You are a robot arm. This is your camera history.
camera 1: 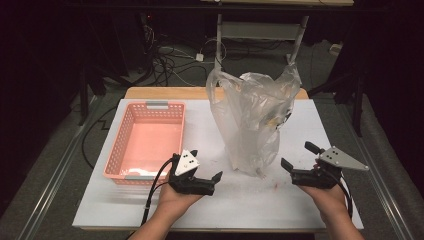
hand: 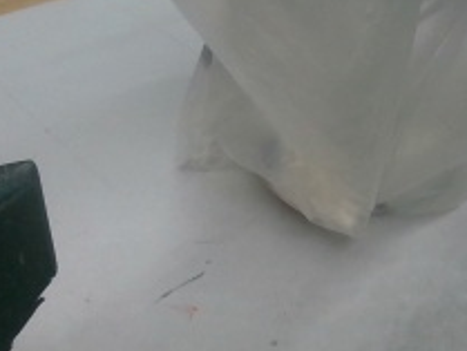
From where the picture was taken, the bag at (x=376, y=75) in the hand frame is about 6.9 inches away.
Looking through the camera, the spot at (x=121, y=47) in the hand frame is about 13.4 inches away.
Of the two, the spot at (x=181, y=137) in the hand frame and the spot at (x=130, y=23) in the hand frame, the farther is the spot at (x=130, y=23) in the hand frame.
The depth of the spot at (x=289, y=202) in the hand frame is 9.0 inches.
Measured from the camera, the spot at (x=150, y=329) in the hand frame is 7.5 inches away.
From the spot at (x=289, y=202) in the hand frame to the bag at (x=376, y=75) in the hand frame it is 3.0 inches.
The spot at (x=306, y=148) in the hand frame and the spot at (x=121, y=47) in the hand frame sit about 7.3 inches from each other.
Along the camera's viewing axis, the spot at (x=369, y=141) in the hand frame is 7.6 inches out.
